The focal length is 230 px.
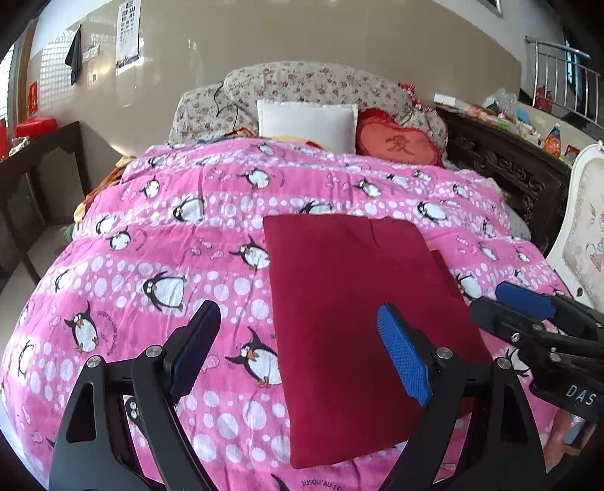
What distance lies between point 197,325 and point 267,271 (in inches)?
7.47

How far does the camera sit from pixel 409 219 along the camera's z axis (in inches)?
13.05

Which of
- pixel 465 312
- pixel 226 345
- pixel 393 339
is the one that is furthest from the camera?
pixel 226 345

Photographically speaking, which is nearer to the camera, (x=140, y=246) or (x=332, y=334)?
(x=332, y=334)

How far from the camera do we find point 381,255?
22.3 centimetres

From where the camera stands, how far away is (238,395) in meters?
0.16

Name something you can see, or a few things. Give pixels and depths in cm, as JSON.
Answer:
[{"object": "pink penguin-print quilt", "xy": [189, 234], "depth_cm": 29.2}, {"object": "red heart-shaped cushion", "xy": [400, 145], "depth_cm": 83.4}, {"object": "white pillow", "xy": [308, 123], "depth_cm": 79.6}]

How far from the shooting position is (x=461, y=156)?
3.423 ft

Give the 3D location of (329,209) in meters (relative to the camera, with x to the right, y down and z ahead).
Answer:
(0.046, -0.058, 0.349)

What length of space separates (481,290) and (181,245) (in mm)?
417

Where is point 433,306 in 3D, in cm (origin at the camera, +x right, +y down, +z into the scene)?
(11.2, 4.9, 16.6)

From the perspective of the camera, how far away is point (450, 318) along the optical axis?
0.504ft

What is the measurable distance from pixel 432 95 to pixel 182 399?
1.79 meters

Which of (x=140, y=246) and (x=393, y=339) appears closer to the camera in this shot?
(x=393, y=339)

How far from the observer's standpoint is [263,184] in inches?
13.61

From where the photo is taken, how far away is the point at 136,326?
0.601ft

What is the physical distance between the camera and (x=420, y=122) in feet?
3.05

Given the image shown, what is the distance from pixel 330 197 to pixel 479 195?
46.0cm
